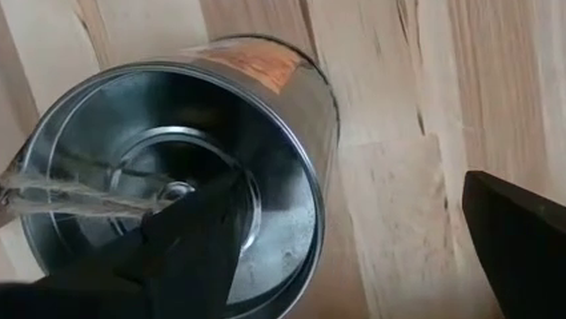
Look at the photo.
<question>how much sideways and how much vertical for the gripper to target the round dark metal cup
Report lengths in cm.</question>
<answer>Left 3.9 centimeters and up 1.8 centimeters.</answer>
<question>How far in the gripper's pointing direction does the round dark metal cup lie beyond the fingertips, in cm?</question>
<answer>Roughly 0.6 centimeters.</answer>
